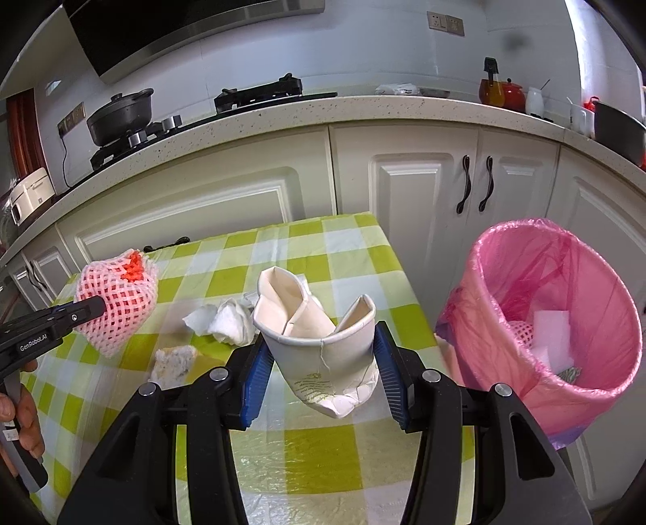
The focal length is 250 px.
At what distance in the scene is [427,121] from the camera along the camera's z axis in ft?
1.151

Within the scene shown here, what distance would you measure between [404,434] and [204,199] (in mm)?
462

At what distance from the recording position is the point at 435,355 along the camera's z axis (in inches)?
8.11

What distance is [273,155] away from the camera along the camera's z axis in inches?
14.82

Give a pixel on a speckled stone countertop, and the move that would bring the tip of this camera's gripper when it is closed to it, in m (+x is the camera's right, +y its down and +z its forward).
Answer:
(363,110), offset (0.057, -0.270, 0.189)

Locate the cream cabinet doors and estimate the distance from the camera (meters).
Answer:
(427, 190), 0.440 meters

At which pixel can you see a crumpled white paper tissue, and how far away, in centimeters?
(226, 323), 21.2 centimeters

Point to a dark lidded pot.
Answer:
(120, 114)

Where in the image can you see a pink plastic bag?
(557,319)

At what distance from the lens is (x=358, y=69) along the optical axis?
70.4 centimetres

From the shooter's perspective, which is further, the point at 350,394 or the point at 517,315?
the point at 517,315

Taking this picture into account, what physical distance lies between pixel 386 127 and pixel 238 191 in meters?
0.281

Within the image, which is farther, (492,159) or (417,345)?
(492,159)

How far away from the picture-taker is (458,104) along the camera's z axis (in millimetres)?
306

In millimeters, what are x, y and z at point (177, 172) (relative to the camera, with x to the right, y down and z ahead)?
(-261, -168, 366)

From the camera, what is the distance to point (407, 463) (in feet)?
0.443

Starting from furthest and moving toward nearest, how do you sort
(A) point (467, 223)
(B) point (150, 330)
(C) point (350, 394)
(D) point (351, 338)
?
(A) point (467, 223) → (B) point (150, 330) → (C) point (350, 394) → (D) point (351, 338)

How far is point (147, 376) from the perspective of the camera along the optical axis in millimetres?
209

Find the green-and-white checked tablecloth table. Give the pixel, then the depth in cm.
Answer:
(338, 259), 33.5 cm

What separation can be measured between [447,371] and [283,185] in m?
0.377

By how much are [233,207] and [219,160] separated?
94 millimetres

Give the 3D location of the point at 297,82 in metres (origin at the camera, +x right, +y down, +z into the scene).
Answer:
(-0.061, -0.418, 0.449)

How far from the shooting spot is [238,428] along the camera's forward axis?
6.4cm
